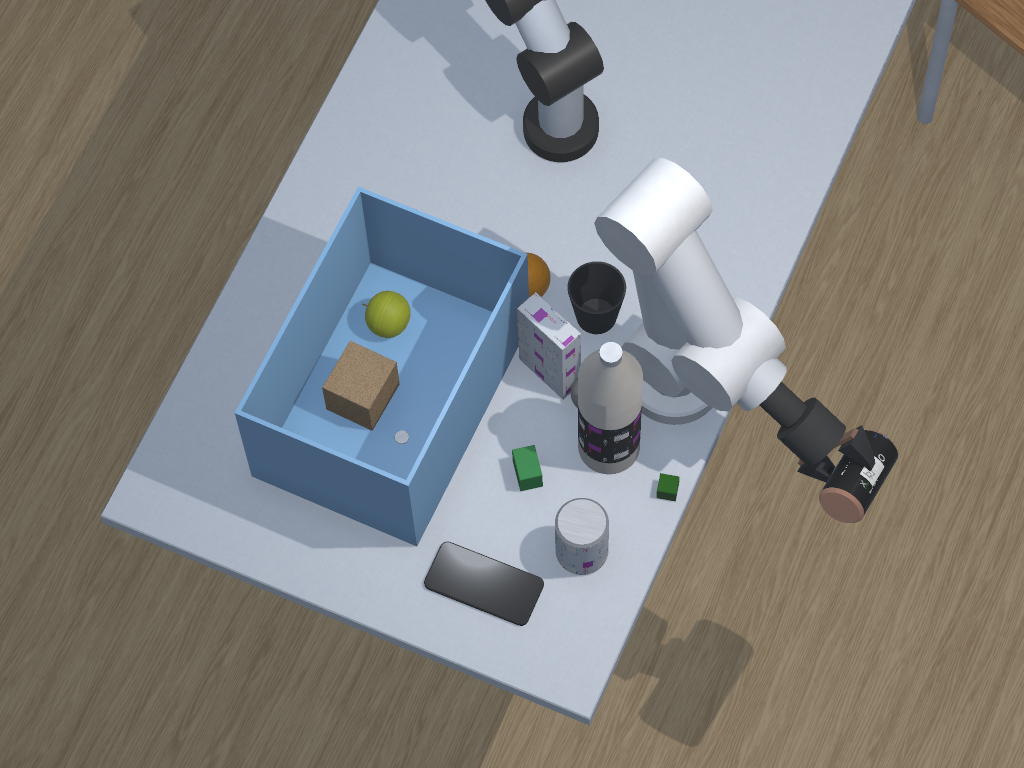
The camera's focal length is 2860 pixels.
From the lens, the box @ (x=548, y=344) is about 3.97 m away.
The camera is separated from the block @ (x=527, y=468) by 4.00 m.
A straight line from the box @ (x=548, y=344) to the block @ (x=527, y=468) would be 0.18 m long.
Taking depth into account, the point at (x=93, y=584) and the phone @ (x=484, y=583) are 1.08 m apart.
The distance between the lens and the phone @ (x=484, y=583) is 3.96 m.
In the comparison between the point at (x=201, y=350) and the point at (x=93, y=584), the closer to the camera is the point at (x=201, y=350).
The camera sees the point at (x=440, y=47) at a depth of 4.34 m.
